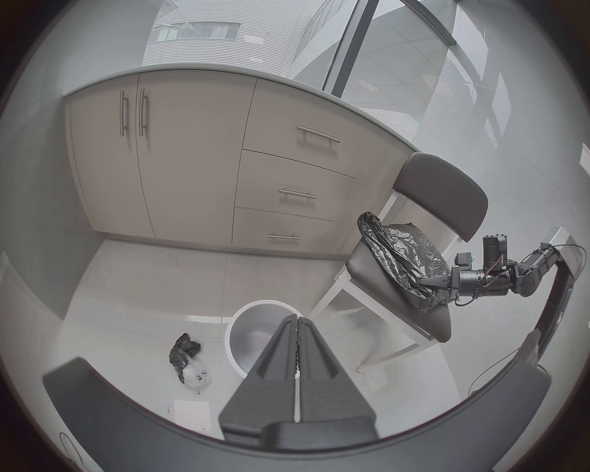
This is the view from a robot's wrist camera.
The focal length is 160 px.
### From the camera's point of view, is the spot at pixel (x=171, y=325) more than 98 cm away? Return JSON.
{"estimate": false}

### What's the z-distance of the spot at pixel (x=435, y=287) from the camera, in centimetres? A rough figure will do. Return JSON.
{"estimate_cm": 30}

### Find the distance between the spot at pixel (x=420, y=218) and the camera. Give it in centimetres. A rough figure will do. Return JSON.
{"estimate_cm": 86}

